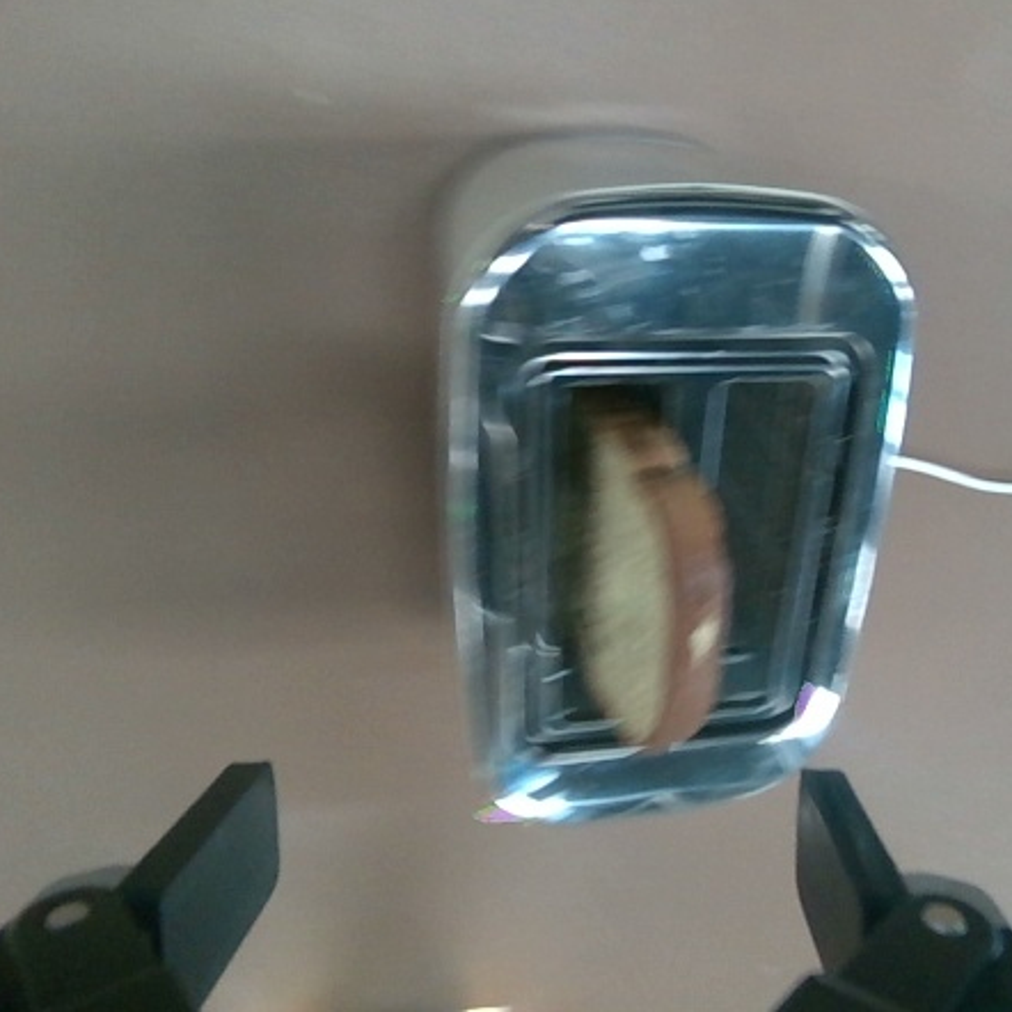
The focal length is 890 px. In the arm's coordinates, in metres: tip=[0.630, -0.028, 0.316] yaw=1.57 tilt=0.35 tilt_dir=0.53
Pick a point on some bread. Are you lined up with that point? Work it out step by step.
Bread: at (653, 559)
Going straight down, the gripper lands at: (489, 480)
Error right in the picture ≈ 0.046 m
Error up in the picture ≈ -0.013 m
Picture right, in the arm's axes = (cos(yaw), sin(yaw)) = (cos(1.57), sin(1.57)) = (0.001, 1.000)
Picture up, in the arm's axes = (-sin(yaw), cos(yaw)) = (-1.000, 0.001)
Move = error right × picture right + error up × picture up = 0.046 × (0.001, 1.000) + (-0.013) × (-1.000, 0.001) = (0.013, 0.046) m
New position = tip + move = (0.630, -0.028) + (0.013, 0.046) = (0.643, 0.018) m
Length of the move = √(0.013² + 0.046²) = 0.048 m
Lined up (within 0.02 m)? 0.048 ≥ 0.02, so no
